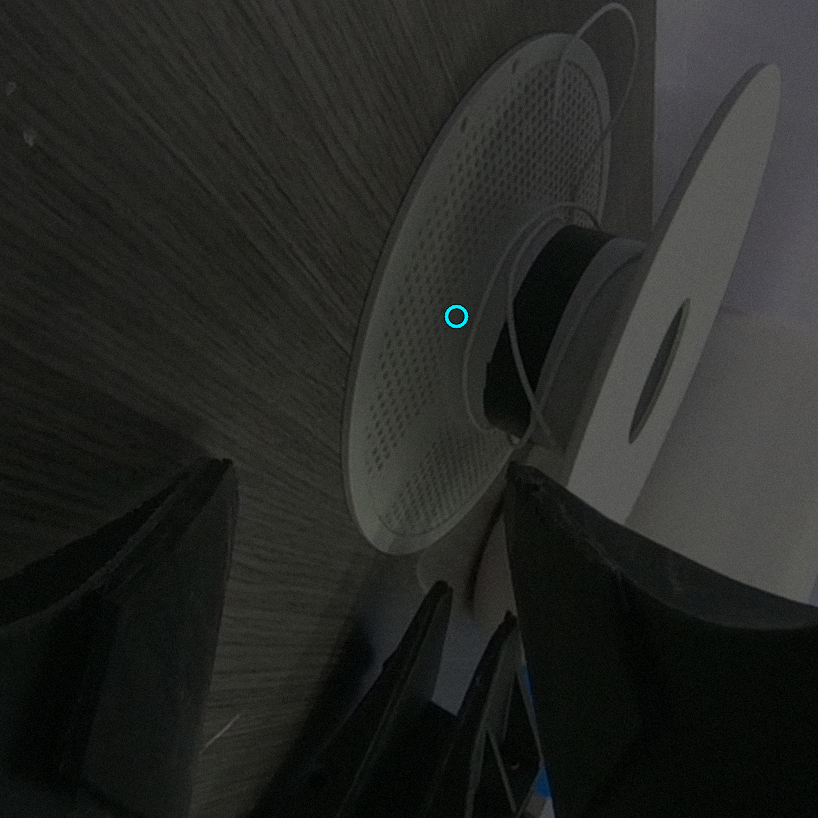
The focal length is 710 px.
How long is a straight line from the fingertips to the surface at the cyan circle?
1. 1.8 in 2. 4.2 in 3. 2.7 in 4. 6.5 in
2
